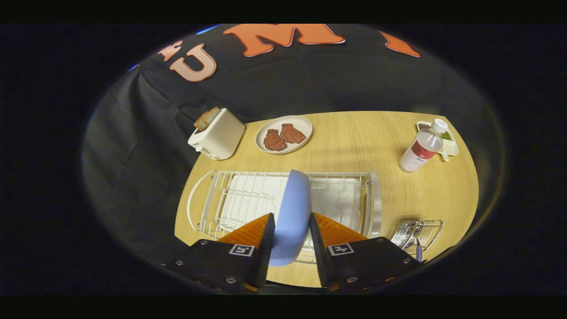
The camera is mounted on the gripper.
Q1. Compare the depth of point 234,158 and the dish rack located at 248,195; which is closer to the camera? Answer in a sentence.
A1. It looks like the dish rack located at 248,195 is nearer.

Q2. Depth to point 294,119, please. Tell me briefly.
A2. Approximately 0.469m.

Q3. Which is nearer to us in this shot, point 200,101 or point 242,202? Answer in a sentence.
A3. Point 242,202 is the nearer one.

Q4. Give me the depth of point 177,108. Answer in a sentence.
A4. I'd say 0.571m.

